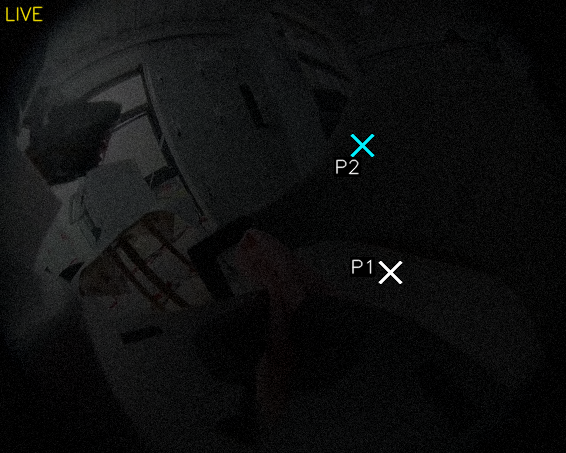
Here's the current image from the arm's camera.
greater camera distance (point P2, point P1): point P1
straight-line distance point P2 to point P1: 75.2 cm
